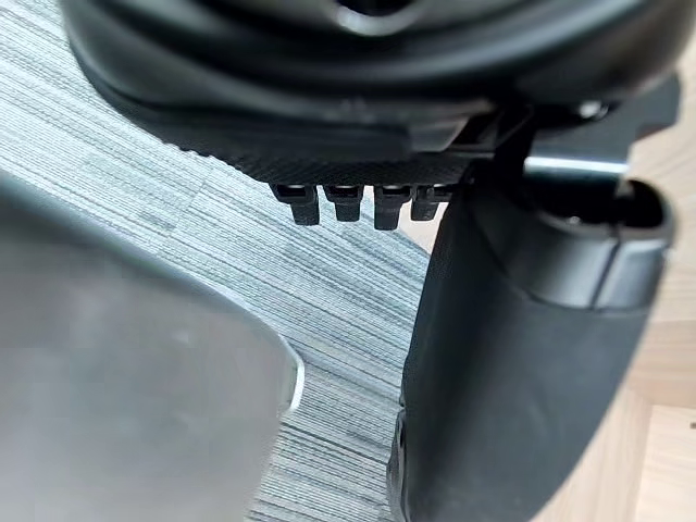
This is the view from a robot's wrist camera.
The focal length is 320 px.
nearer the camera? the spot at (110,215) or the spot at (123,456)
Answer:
The spot at (123,456)
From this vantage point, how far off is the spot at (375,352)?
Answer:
About 584 millimeters
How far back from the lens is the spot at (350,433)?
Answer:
About 545 millimeters
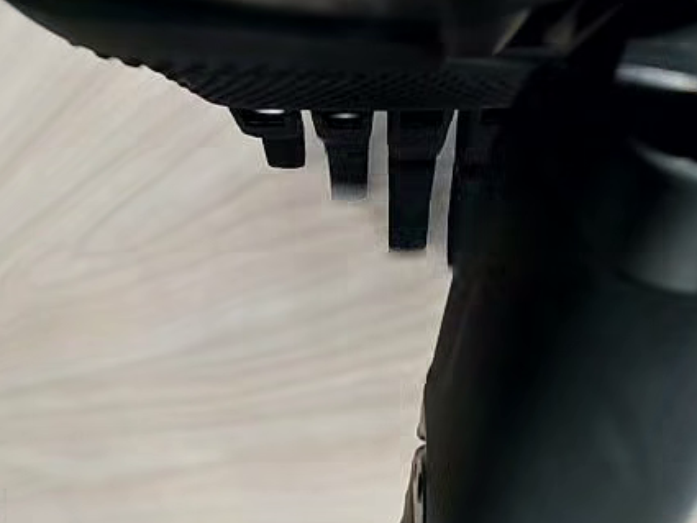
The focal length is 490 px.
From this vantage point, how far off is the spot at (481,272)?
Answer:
About 61 millimeters
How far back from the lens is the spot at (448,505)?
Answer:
About 70 millimeters
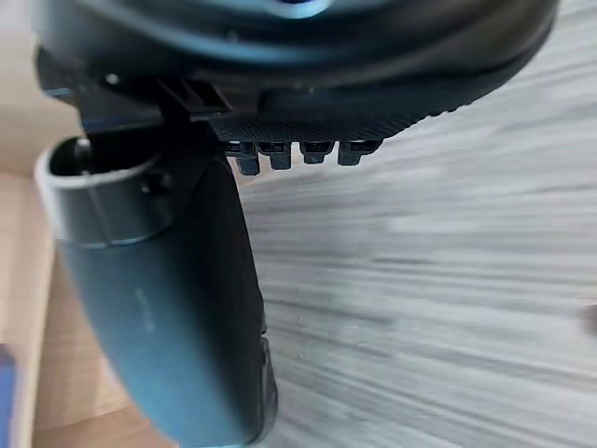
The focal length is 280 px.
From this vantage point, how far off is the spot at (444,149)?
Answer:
About 603 millimeters
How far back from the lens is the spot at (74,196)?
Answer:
About 45 millimeters
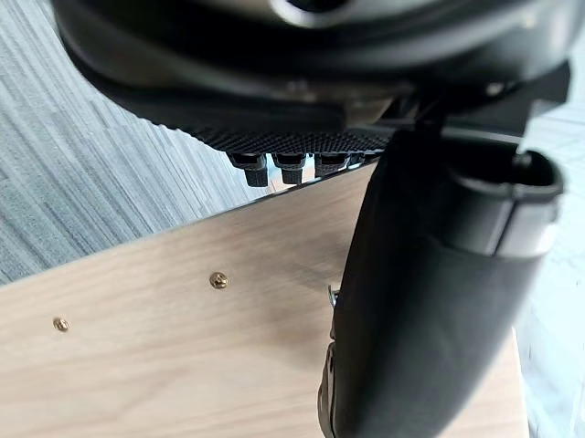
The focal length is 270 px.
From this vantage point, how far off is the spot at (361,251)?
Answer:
About 65 millimeters
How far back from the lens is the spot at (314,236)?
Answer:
About 150 millimeters
